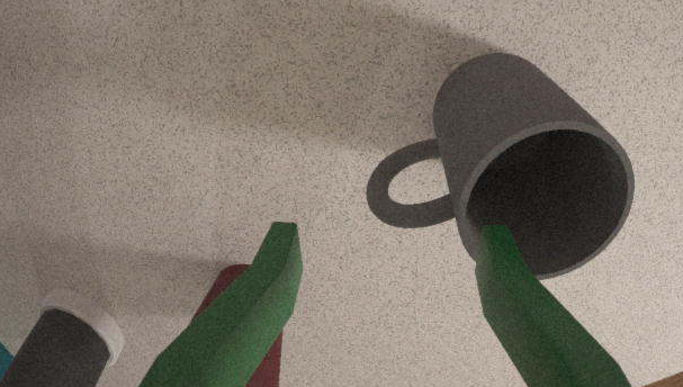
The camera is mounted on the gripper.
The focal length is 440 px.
[request] What's the depth to the mug at (527, 182)?
A. 218 millimetres
B. 379 millimetres
[reply] A
[request] Quick one: depth of the spot at (391, 205)?
A. 176 millimetres
B. 339 millimetres
[reply] A
[request] Tell me the distance from the camera to the spot at (628, 352).
A. 88 millimetres
B. 328 millimetres
C. 170 millimetres
[reply] B
[request] distance camera the spot at (446, 73)
A. 217 millimetres
B. 471 millimetres
[reply] A
